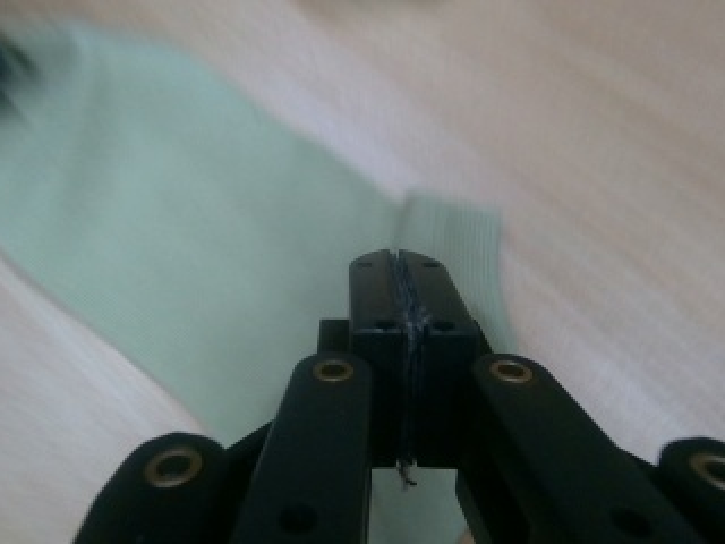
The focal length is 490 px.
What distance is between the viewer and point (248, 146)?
149mm

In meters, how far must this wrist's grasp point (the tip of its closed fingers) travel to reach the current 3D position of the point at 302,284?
0.024

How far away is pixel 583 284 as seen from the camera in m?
0.142

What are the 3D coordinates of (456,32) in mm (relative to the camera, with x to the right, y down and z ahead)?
(32, -81, 167)

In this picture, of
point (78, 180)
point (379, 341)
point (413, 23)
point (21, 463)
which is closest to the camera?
point (379, 341)

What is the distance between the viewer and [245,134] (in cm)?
15.0

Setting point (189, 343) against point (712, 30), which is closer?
point (189, 343)

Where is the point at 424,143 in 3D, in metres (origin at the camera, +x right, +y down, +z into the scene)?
(0.019, -0.040, 0.153)

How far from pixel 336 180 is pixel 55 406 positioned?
98 mm

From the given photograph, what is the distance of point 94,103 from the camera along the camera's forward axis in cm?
15.0

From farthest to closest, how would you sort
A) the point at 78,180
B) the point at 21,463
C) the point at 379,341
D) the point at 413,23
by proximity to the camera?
the point at 413,23 → the point at 78,180 → the point at 21,463 → the point at 379,341

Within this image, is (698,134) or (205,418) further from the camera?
(698,134)

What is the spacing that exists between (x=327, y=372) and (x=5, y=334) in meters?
0.107

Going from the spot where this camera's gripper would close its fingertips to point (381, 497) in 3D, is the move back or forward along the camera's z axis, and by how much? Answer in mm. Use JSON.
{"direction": "back", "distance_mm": 19}

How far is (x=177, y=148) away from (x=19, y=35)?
2.76 inches

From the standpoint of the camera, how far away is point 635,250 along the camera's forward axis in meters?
0.147

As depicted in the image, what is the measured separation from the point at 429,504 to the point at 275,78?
0.130 m

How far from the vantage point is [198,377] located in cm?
12.7

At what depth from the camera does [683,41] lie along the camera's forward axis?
0.565ft

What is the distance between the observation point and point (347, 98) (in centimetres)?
15.6

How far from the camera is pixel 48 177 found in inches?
5.58

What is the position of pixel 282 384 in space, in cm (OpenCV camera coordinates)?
(-1.9, 2.6, 11.4)

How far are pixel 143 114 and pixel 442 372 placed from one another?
0.419ft

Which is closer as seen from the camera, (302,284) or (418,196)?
(302,284)

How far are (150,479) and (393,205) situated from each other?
0.352ft

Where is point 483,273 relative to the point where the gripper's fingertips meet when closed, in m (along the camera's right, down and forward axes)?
(0.030, -0.006, 0.028)

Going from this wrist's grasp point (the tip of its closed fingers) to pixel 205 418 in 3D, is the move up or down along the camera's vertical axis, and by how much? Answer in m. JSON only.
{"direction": "down", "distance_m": 0.031}
